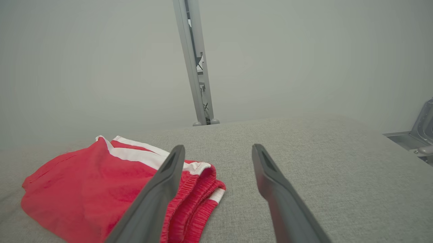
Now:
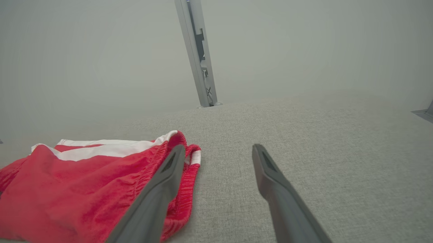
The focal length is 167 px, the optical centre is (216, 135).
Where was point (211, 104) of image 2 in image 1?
[208, 118]
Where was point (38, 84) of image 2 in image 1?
[41, 94]
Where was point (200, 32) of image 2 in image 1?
[200, 55]
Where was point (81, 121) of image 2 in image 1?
[80, 131]
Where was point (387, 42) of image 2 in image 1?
[371, 69]
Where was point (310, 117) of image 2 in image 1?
[296, 141]
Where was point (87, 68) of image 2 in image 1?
[91, 82]
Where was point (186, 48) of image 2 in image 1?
[187, 68]
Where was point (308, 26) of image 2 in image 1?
[298, 54]
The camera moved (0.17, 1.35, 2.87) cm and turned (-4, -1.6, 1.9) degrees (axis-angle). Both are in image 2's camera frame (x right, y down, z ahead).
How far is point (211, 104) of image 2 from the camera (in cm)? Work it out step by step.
Match in image 1: (208, 118)
Lens distortion: small
With the camera's turn undone = (208, 118) rotated by (4, 1.6, -1.9) degrees = (212, 106)
Disparity in y = 106 − 104 = 2 px, too small to triangulate
Depth by eye ≈ 69.6 cm
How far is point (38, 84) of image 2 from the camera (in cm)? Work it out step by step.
Match in image 1: (41, 94)
Lens distortion: too large to triangulate
Depth by eye ≈ 60.7 cm
